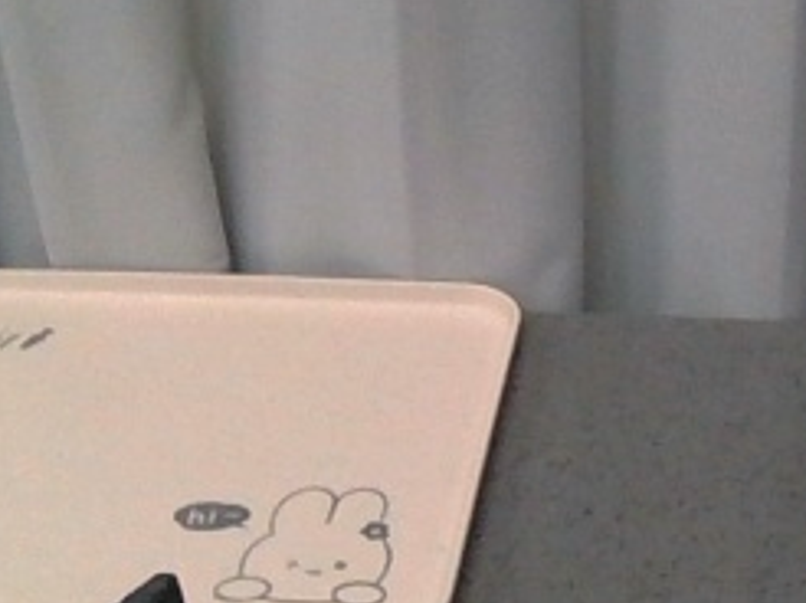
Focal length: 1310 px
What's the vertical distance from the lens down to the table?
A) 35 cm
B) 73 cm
A
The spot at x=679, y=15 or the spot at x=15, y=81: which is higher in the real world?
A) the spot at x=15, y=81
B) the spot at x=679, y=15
B
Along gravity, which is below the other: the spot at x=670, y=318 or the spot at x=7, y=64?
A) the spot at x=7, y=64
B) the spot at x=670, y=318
B
